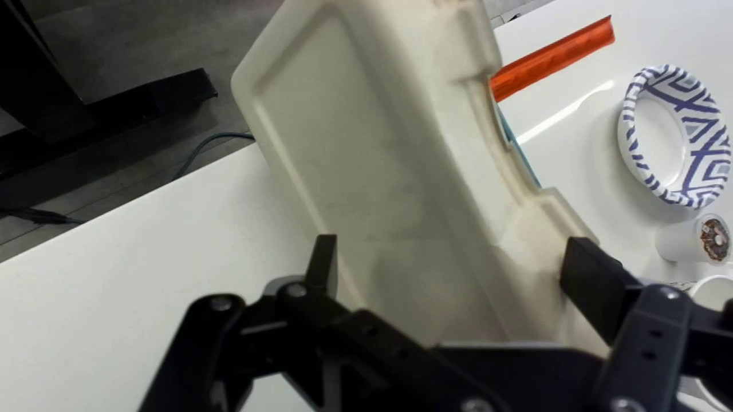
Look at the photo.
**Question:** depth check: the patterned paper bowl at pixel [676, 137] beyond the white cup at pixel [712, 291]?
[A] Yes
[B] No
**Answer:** [A] Yes

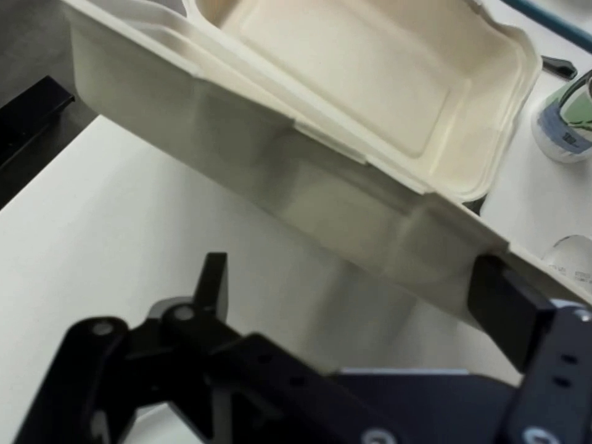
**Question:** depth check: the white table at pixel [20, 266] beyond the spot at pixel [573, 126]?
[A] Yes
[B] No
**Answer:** [B] No

